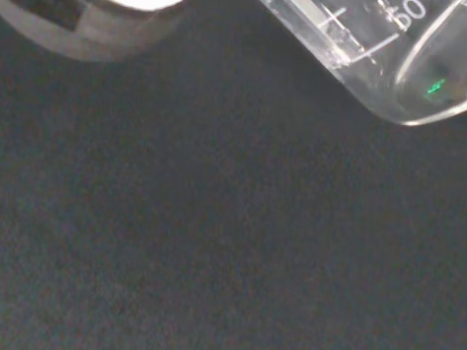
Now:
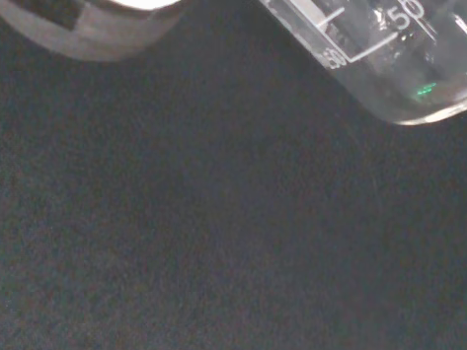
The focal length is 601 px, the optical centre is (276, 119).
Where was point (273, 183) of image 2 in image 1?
[292, 204]
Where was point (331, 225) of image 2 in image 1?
[358, 248]
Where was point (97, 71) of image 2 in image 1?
[98, 89]
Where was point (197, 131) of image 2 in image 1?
[207, 149]
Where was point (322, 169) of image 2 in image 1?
[344, 187]
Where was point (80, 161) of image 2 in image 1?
[83, 184]
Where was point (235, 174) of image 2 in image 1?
[249, 194]
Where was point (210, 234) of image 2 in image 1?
[225, 260]
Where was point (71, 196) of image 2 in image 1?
[74, 222]
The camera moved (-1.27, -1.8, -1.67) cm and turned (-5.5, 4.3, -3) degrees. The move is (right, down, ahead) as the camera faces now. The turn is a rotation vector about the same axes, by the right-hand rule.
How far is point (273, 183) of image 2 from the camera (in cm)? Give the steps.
Same point in image 1: (292, 204)
Lens distortion: small
With the camera's turn undone = (292, 204) rotated by (5.5, -4.3, 3) degrees = (244, 145)
Parallax in y = 145 - 183 = -38 px
Pixels from centre = 145 - 119 = 26 px
Depth = (focal length * move down - pixels from centre * move ahead) / parallax = (601 * (-1.8) - 26 * (-1.67)) / (-38) = (-1081.8 - (-43.42)) / (-38) = -1038.38 / (-38) = 27.3 cm
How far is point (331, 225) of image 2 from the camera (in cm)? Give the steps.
Same point in image 1: (358, 248)
Lens distortion: small
With the camera's turn undone = (358, 248) rotated by (5.5, -4.3, 3) degrees = (306, 191)
Parallax in y = 191 - 225 = -34 px
Pixels from centre = 191 - 119 = 72 px
Depth = (focal length * move down - pixels from centre * move ahead) / parallax = (601 * (-1.8) - 72 * (-1.67)) / (-34) = (-1081.8 - (-120.24)) / (-34) = -961.56 / (-34) = 28.3 cm
